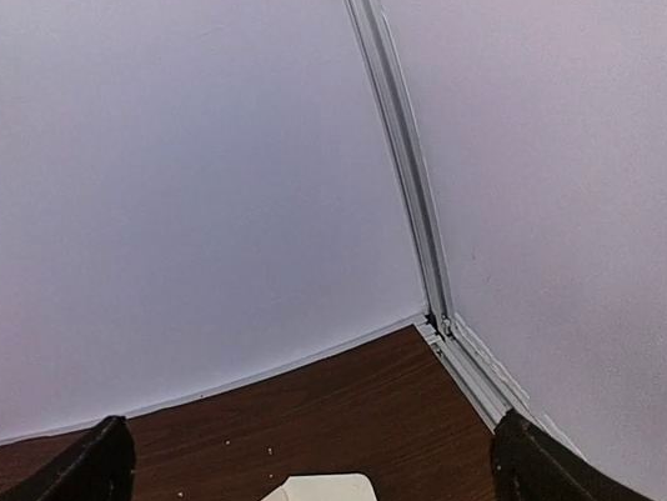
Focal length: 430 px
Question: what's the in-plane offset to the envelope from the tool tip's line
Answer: right: 0.9cm; down: 28.6cm

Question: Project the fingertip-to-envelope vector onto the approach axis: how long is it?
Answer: 14.4cm

